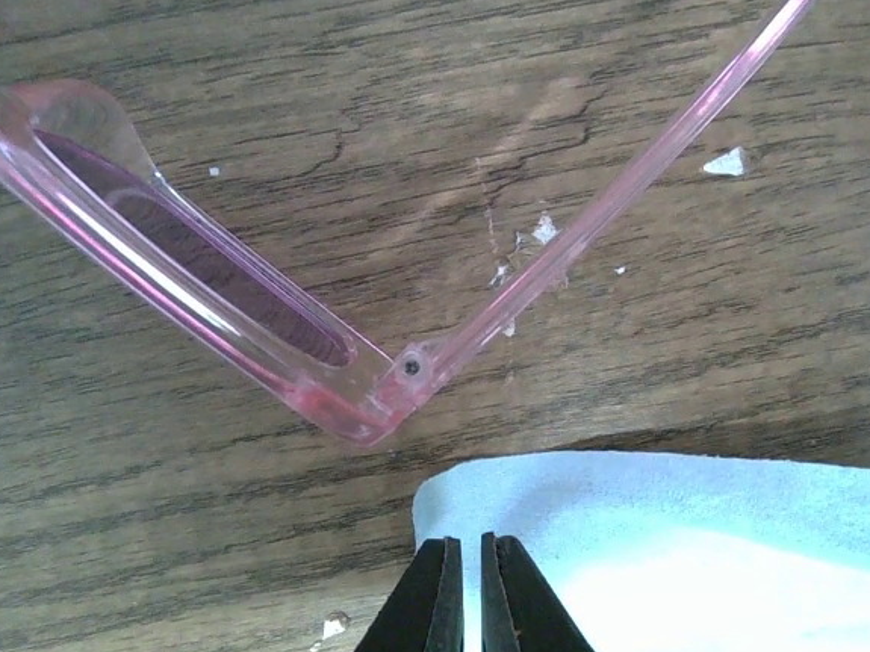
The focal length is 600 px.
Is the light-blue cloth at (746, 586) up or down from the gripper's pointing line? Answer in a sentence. For pointing at the light-blue cloth at (746, 586), the required vertical shift in the gripper frame is down.
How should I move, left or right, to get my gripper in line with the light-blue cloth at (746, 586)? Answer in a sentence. The lateral correction needed for the light-blue cloth at (746, 586) is to the right.
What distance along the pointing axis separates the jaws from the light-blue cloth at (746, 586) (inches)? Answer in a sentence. In the gripper's forward direction, the gap from the tips to the light-blue cloth at (746, 586) measures 0.6 in.
